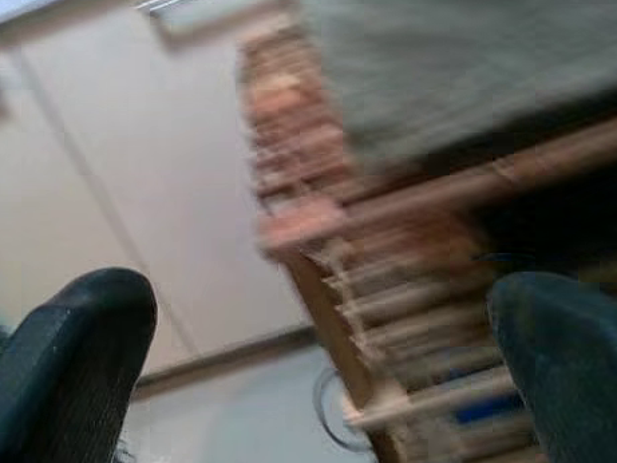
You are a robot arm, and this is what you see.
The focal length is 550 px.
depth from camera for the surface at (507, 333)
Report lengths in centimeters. About 9.8 centimeters
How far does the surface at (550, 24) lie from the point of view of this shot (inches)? About 11.3 inches
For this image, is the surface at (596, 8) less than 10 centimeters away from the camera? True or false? False
